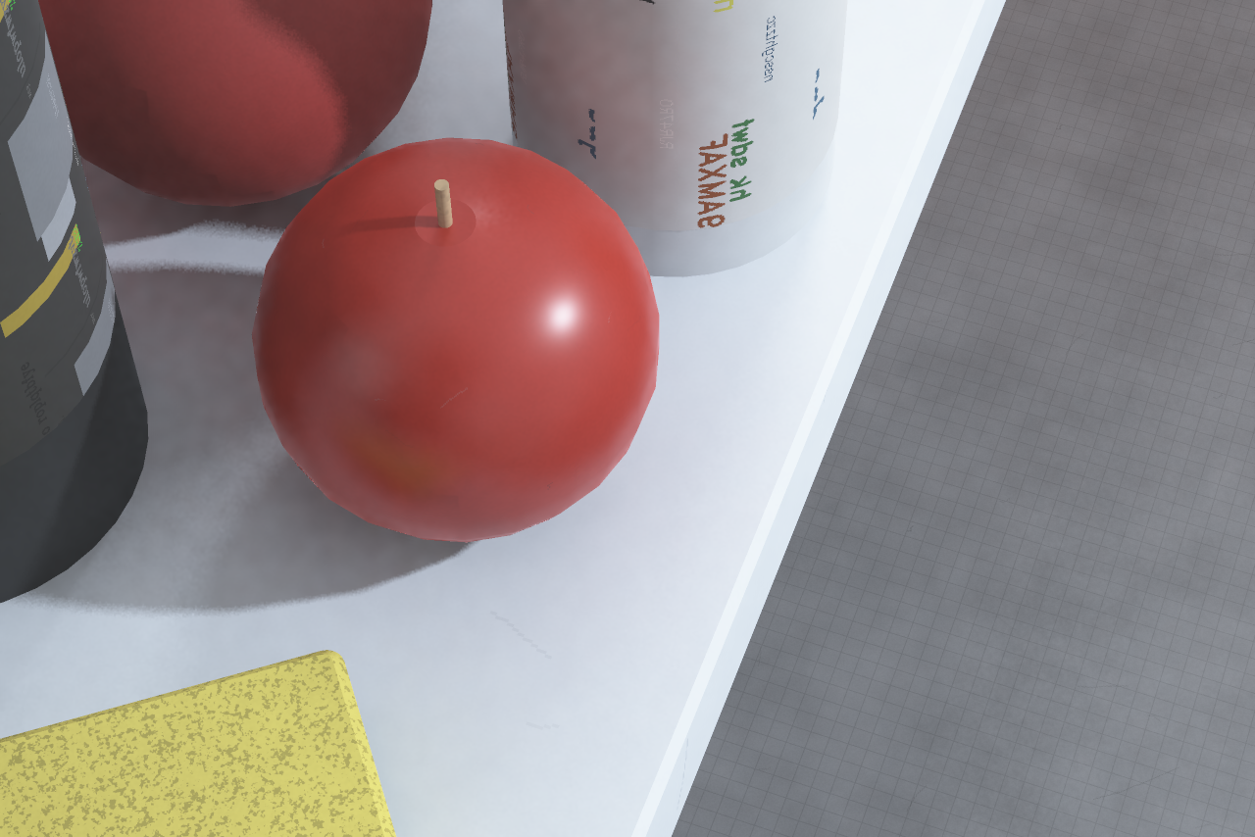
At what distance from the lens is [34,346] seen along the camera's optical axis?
0.468 m

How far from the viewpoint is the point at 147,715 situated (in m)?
0.471

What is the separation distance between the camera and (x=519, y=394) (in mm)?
470

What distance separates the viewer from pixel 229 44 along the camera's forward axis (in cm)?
50.9

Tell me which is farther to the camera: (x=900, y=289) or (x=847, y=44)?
(x=900, y=289)

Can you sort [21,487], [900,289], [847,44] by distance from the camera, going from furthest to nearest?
[900,289] → [847,44] → [21,487]

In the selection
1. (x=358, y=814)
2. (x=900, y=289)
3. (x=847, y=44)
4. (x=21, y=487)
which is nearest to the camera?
(x=358, y=814)

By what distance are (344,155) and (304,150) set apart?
0.013 meters

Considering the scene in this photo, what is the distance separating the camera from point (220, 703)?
1.548 ft

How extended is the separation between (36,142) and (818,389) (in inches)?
6.64

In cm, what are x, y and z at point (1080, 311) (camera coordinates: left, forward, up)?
(-26.2, 158.3, 6.2)

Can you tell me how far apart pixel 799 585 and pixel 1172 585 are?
0.200 m

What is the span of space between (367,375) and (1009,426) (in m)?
1.098

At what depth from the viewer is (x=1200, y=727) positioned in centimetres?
142.7

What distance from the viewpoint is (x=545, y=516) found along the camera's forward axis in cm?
49.5

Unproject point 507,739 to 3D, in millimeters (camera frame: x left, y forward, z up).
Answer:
(22, 495, -58)

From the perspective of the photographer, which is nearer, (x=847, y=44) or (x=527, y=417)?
(x=527, y=417)

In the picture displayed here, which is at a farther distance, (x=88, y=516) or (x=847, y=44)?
(x=847, y=44)

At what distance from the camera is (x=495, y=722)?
0.497 meters

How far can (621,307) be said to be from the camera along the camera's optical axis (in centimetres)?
48.3

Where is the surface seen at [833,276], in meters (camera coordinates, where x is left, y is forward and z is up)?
(-0.042, 0.554, 0.029)

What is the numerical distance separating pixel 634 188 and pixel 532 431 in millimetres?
78

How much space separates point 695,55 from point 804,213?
0.219 ft
